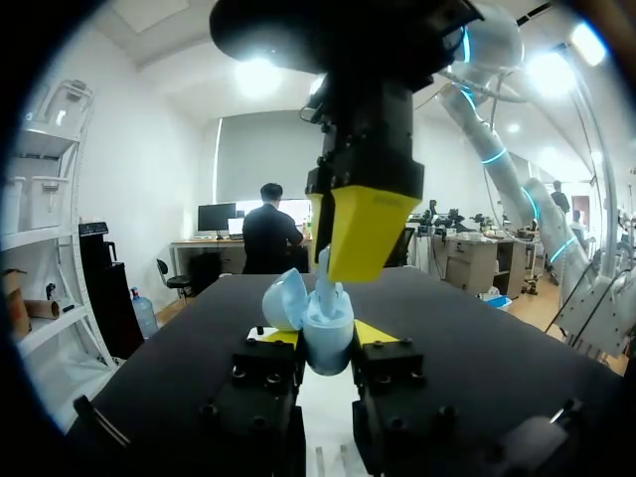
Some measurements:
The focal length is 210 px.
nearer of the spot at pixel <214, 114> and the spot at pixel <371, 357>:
the spot at pixel <371, 357>
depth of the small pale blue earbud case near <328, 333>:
89 mm
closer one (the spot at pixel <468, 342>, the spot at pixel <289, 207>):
the spot at pixel <468, 342>
